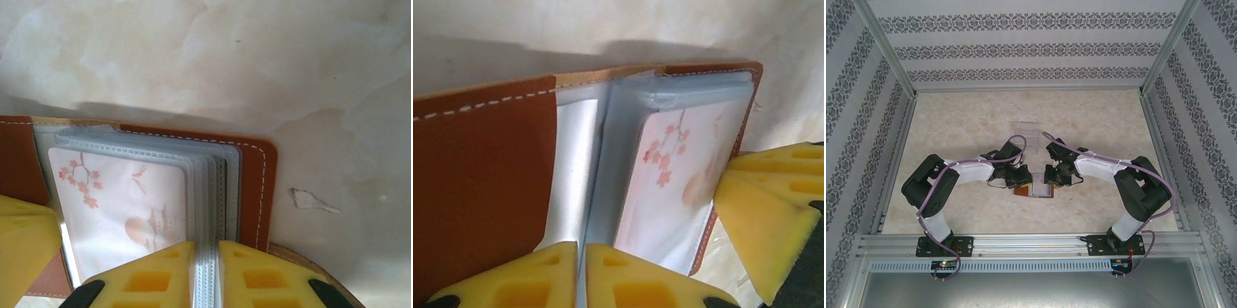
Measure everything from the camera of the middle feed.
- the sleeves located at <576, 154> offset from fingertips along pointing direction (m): 0.006
